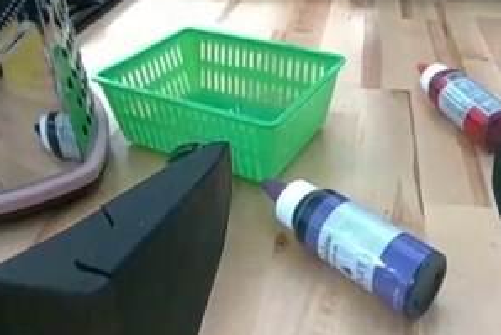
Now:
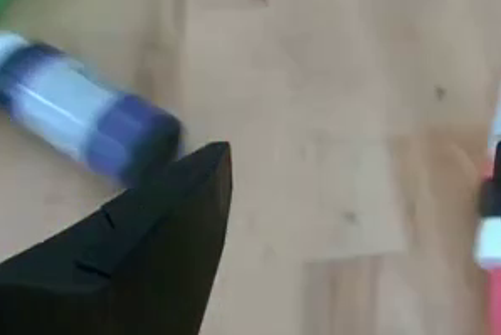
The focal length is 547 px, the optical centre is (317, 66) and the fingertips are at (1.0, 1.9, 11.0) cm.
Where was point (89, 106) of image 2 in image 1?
[378, 235]
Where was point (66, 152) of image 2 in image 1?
[350, 272]
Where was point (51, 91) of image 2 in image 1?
[346, 220]
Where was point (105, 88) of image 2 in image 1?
[386, 227]
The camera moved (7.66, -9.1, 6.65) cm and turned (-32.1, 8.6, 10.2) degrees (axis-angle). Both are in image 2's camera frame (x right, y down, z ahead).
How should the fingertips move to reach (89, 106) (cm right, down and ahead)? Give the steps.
In image 1: (378, 235)
Lens distortion: small
Corrected for the turn = (378, 235) rotated by (32.1, -8.6, -10.2) degrees = (294, -85)
Parallax in x = 294 - 89 = 205 px
Pixels from centre = 294 - 317 = -23 px
Depth = (focal length × move right - pixels from centre × move ahead) / parallax = (547 × 7.66 - (-23) × 6.65) / 205 = (4190.02 - (-152.95)) / 205 = 4342.97 / 205 = 21.2 cm
Right of the camera = (x - centre x) × depth / focal length = (89 - 317) × 21.2 / 547 = -8.8 cm
Down from the camera = (y - centre y) × depth / focal length = (106 - 66) × 21.2 / 547 = 1.6 cm
From the fingertips = (right, down, depth) - fingertips = (-8.8, 1.6, 21.2) - (1.0, 1.9, 11.0) = (-9.8, -0.3, 10.2) cm
Is that point where the fingertips would close? no
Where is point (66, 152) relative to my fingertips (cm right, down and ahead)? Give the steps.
In image 1: (350, 272)
Lens distortion: small
Corrected for the turn = (350, 272) rotated by (32.1, -8.6, -10.2) degrees = (274, -45)
Parallax in x = 274 - 66 = 208 px
Pixels from centre = 274 - 317 = -43 px
Depth = (focal length × move right - pixels from centre × move ahead) / parallax = (547 × 7.66 - (-43) × 6.65) / 208 = (4190.02 - (-285.95)) / 208 = 4475.97 / 208 = 21.5 cm
Right of the camera = (x - centre x) × depth / focal length = (66 - 317) × 21.5 / 547 = -9.9 cm
Down from the camera = (y - centre y) × depth / focal length = (152 - 66) × 21.5 / 547 = 3.4 cm
From the fingertips = (right, down, depth) - fingertips = (-9.9, 3.4, 21.5) - (1.0, 1.9, 11.0) = (-10.9, 1.5, 10.5) cm
Is that point where the fingertips would close? no
